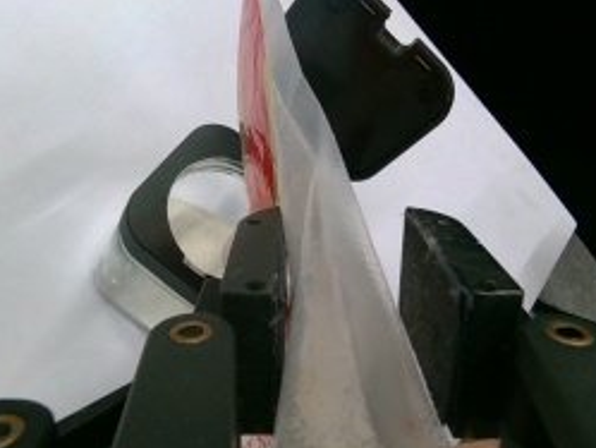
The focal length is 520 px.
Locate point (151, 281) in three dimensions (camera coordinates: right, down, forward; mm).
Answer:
(-61, 24, 214)

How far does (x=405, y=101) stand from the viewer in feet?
0.660

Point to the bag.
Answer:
(326, 353)

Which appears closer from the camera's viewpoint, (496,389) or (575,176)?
(496,389)

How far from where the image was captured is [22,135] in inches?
10.69

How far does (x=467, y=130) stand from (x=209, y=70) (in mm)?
229

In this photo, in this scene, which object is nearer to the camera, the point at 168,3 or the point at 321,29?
the point at 321,29

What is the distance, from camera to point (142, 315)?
9.87 inches

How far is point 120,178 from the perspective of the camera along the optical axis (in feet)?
0.951

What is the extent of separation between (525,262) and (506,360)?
1.250 feet

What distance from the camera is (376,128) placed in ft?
0.692

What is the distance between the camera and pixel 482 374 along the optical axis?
0.081 metres

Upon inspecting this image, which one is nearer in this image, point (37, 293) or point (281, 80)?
point (281, 80)

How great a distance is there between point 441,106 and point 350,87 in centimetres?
3.6

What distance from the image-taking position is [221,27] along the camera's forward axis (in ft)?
1.190

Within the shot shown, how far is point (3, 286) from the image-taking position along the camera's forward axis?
242mm

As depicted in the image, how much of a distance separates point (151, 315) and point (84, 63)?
0.517 ft

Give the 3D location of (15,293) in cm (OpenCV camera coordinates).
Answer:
(-13.4, 3.3, 24.3)
